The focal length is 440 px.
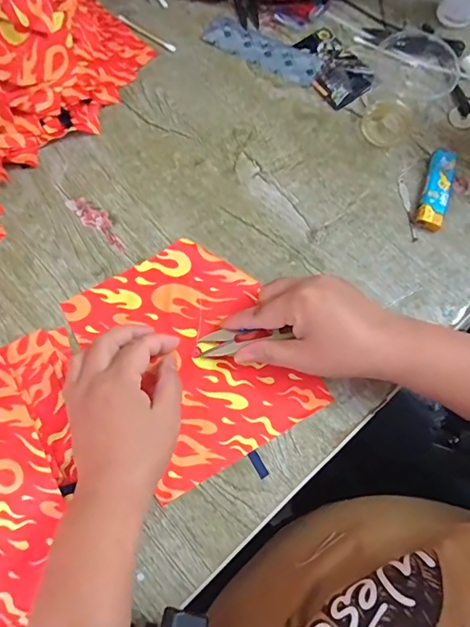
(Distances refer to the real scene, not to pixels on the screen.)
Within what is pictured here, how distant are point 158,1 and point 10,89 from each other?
0.193 m

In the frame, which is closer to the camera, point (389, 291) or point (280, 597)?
point (280, 597)

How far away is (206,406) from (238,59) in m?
0.341

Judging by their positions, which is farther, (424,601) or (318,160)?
(318,160)

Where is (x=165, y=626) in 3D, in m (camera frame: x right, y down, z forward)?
(-0.040, 0.180, 0.253)

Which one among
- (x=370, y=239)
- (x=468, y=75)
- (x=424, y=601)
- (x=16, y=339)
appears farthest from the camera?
(x=468, y=75)

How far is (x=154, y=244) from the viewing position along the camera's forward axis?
38.2 cm

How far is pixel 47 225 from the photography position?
1.256 ft

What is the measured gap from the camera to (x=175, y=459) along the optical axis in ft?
1.096

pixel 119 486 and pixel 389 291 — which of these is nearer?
pixel 119 486

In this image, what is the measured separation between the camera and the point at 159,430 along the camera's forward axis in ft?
0.988

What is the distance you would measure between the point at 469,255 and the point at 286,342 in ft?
0.644

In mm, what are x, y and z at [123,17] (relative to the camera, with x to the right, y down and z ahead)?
(-113, -300, 446)

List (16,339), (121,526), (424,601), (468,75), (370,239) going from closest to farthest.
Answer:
1. (424,601)
2. (121,526)
3. (16,339)
4. (370,239)
5. (468,75)

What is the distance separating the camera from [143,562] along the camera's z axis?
315mm

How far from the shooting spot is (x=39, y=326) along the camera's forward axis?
0.358 metres

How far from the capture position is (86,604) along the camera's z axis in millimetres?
245

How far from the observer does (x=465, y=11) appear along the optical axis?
44.9cm

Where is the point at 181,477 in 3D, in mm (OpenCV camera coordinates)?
(-40, 124, 330)

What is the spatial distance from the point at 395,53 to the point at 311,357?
0.344 m

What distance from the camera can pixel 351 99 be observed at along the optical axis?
0.428 m

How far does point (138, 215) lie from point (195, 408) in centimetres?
17.5

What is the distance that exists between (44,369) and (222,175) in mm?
227
